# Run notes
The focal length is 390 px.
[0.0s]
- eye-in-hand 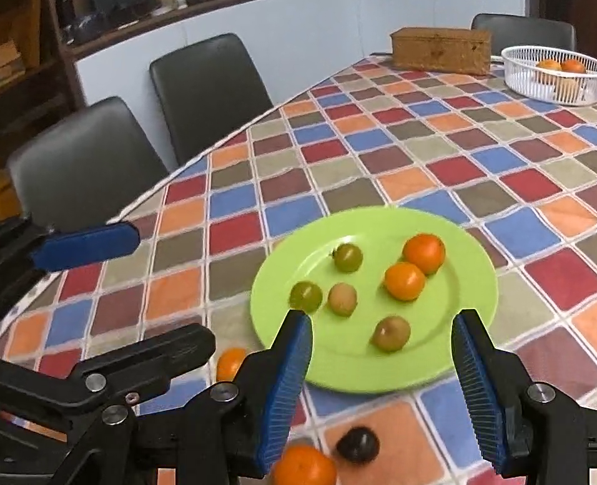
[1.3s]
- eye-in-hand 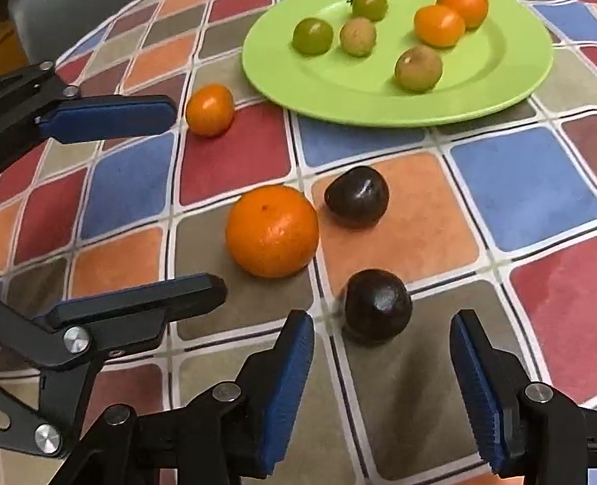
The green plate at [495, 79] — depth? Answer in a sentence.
It's roughly 19.1cm from the lens.
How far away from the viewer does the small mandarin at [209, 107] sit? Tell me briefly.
About 21.4cm from the camera.
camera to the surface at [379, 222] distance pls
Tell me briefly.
17.6cm.
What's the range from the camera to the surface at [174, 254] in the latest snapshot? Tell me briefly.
Approximately 19.4cm.
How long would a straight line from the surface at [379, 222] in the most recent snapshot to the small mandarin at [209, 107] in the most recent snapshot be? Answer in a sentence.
It's about 12.1cm.
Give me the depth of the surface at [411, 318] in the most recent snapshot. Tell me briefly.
Around 15.0cm.
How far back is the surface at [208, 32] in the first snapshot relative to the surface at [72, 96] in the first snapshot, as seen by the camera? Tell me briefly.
Looks like 20.3cm.
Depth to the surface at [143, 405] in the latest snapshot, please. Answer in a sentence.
That's 15.7cm.
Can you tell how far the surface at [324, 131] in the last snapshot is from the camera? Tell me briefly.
Looks like 21.4cm.
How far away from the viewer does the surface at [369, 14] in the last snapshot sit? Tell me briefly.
Looks like 25.3cm.
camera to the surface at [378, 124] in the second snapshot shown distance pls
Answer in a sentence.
The depth is 18.3cm.
